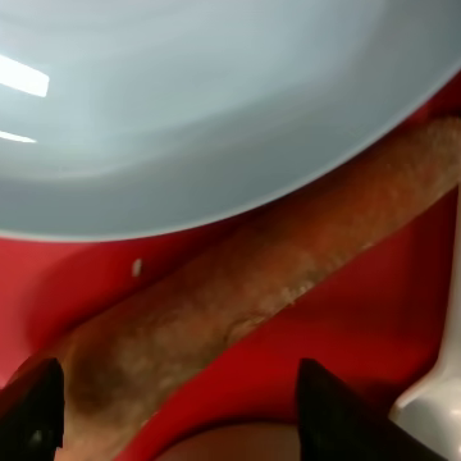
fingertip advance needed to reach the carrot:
1.1 centimetres
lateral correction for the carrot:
left
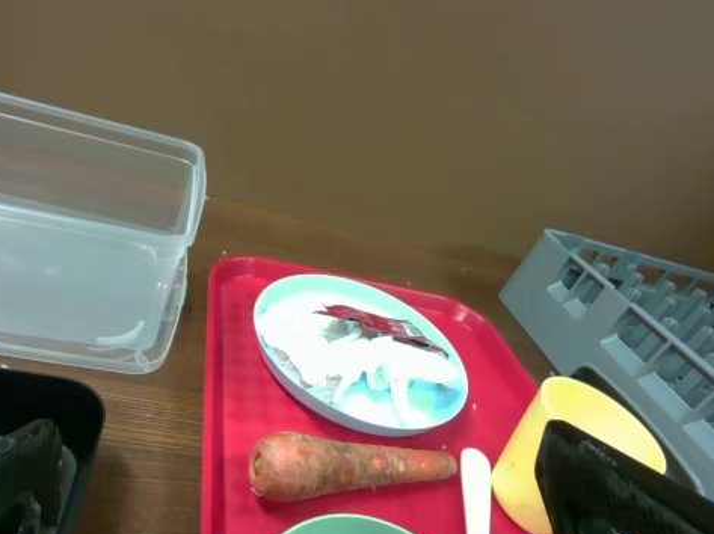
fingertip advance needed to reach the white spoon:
17.4 centimetres
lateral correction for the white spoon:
right
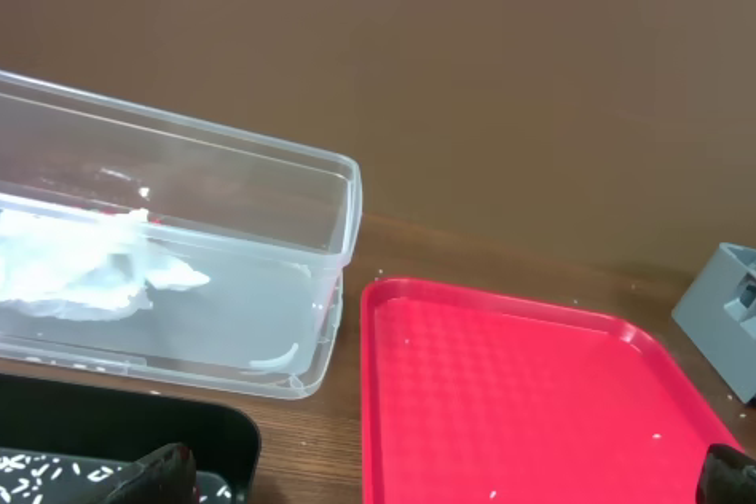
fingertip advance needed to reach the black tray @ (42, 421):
12.1 centimetres
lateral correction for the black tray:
left
